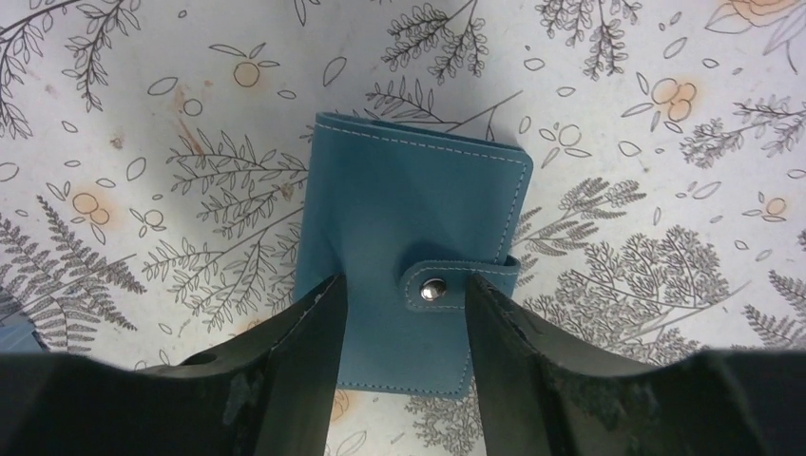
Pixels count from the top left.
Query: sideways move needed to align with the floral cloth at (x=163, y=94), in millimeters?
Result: I'd say 82 mm to the left.
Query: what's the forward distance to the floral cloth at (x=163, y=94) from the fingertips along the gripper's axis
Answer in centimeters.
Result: The floral cloth at (x=163, y=94): 4.4 cm.
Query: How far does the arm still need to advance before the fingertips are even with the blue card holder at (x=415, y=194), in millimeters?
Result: 15 mm along the approach axis.
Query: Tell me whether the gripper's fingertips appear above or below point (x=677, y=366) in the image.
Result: In the image, the gripper's fingertips are above point (x=677, y=366).
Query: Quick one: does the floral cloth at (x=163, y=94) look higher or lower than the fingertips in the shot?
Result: The floral cloth at (x=163, y=94) is higher in the shot.
